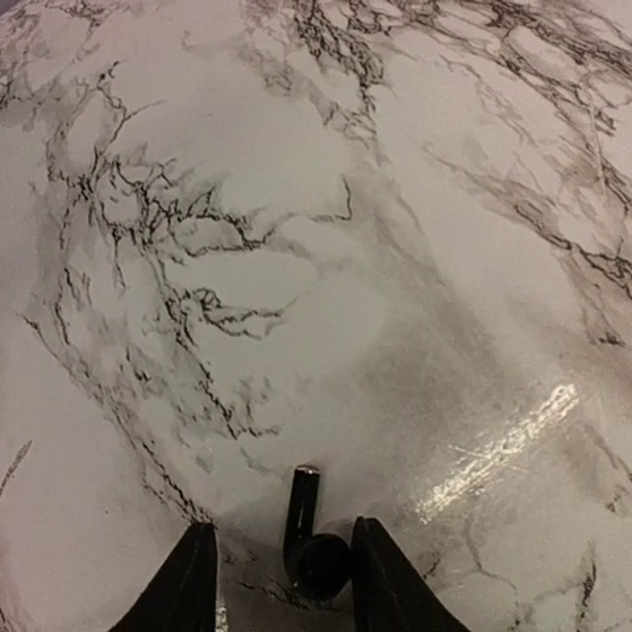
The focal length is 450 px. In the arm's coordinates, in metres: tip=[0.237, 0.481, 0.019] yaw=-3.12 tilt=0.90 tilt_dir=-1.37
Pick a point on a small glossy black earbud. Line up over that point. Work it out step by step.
Small glossy black earbud: pixel (316, 560)
Where the gripper would land: (289, 541)
Gap right in the image ≈ 0.007 m
Gap up in the image ≈ -0.004 m
Image right, in the arm's axes = (cos(yaw), sin(yaw)) = (cos(-3.12), sin(-3.12)) = (-1.000, -0.022)
Image up, in the arm's axes = (-sin(yaw), cos(yaw)) = (0.022, -1.000)
Move = gap right · image right + gap up · image up = 0.007 · (-1.000, -0.022) + (-0.004) · (0.022, -1.000) = (-0.007, 0.004) m
Target = tip + move = (0.237, 0.481) + (-0.007, 0.004) = (0.230, 0.485) m
Distance to move = √((-0.007)² + 0.004²) = 0.008 m
Lined up before moving (within 0.02 m)? 0.008 < 0.02, so yes
